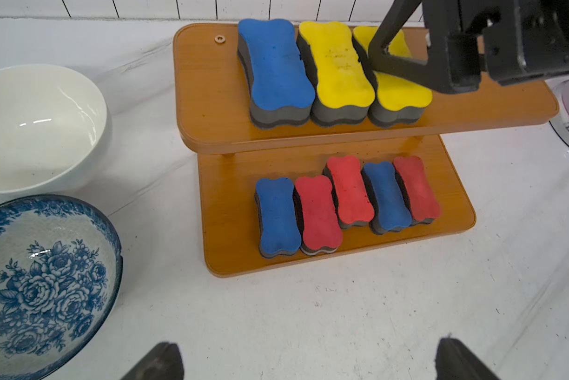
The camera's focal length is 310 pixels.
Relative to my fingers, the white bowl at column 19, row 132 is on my left.
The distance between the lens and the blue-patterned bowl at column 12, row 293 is 23.5 cm.
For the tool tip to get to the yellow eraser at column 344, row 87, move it 2.8 cm right, 4.6 cm up and 13.0 cm forward.
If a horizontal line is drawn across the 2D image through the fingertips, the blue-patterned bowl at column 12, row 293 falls above it.
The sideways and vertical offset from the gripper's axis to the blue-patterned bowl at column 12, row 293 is 21.6 cm left and 9.2 cm down.
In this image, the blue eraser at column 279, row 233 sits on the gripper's left.
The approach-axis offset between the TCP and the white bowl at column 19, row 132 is 20.7 cm.
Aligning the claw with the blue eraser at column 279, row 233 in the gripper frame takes 1.7 cm left and 8.1 cm down.
